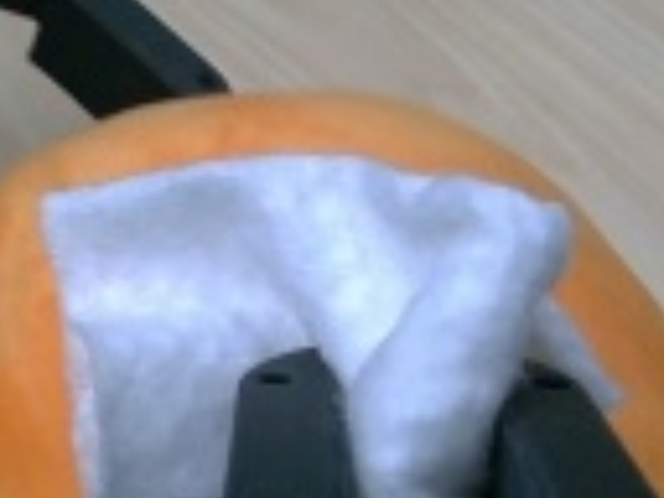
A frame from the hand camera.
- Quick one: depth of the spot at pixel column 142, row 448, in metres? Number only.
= 0.101
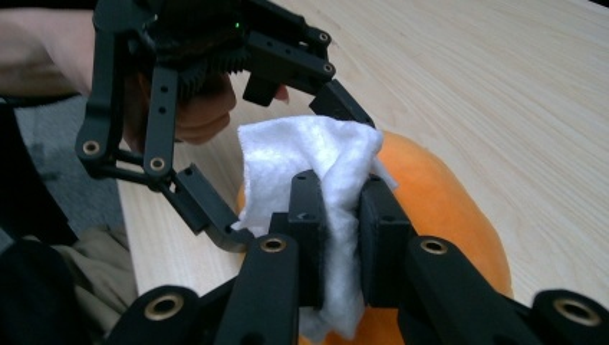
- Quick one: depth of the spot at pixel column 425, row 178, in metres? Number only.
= 0.116
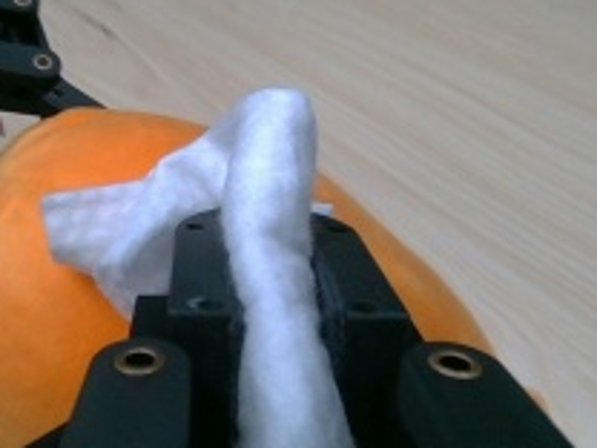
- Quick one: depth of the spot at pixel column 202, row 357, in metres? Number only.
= 0.073
